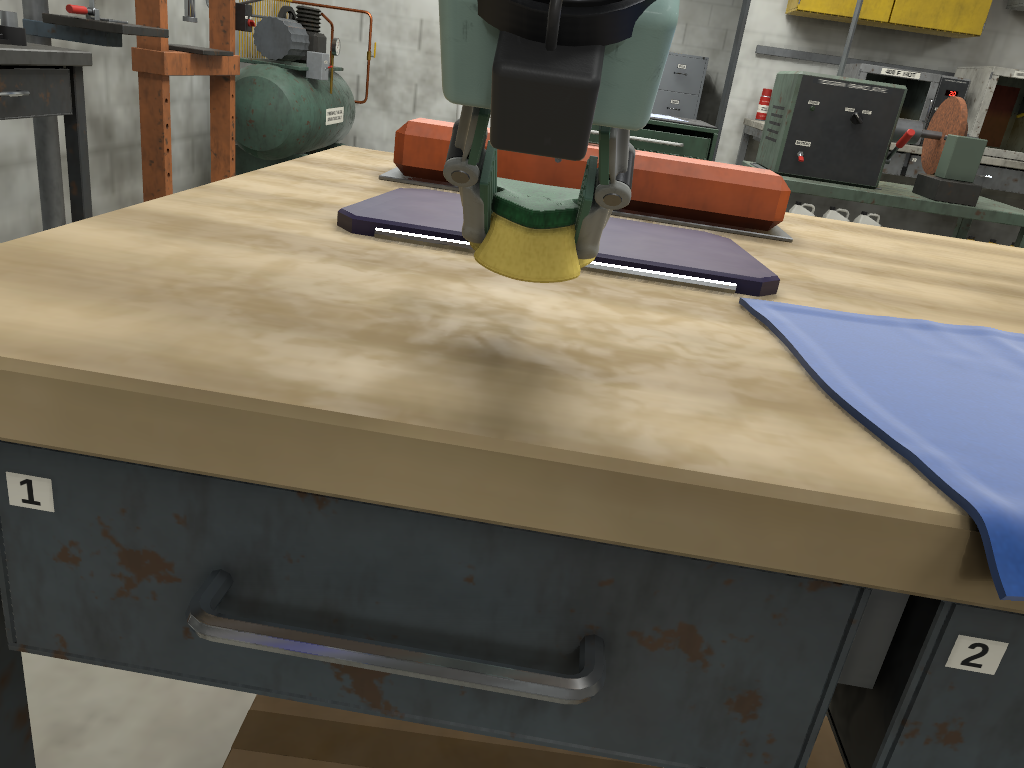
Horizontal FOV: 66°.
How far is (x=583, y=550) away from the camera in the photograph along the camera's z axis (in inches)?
13.85

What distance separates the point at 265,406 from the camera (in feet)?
1.05

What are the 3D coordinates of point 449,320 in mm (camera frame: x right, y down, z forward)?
(-36, -36, 449)

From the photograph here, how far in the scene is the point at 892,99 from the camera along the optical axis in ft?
8.55

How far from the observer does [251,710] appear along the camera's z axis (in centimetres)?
73.6

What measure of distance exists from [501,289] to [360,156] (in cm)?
58.6

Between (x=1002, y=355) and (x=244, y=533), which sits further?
(x=1002, y=355)

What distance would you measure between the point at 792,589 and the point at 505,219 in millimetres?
208

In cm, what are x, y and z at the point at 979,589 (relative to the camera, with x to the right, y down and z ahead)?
(18.9, 8.3, 31.7)

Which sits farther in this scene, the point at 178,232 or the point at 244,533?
the point at 178,232

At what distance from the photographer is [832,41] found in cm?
505.2

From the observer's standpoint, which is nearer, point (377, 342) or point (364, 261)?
point (377, 342)

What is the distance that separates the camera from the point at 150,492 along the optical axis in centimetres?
36.3

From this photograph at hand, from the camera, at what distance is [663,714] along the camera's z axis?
381mm

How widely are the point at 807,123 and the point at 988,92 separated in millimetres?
2651

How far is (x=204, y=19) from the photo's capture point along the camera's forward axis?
4.38 meters

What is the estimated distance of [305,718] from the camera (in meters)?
0.74

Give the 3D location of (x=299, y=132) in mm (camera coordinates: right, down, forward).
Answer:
(-1155, -1367, 4270)

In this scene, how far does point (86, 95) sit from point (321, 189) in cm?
334.9

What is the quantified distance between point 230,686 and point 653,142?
255.9 cm

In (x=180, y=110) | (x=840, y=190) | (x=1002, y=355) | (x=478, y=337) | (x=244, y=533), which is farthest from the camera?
(x=180, y=110)

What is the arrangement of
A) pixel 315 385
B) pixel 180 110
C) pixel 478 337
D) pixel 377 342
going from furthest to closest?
pixel 180 110 → pixel 478 337 → pixel 377 342 → pixel 315 385

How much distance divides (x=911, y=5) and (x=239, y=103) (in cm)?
391.9
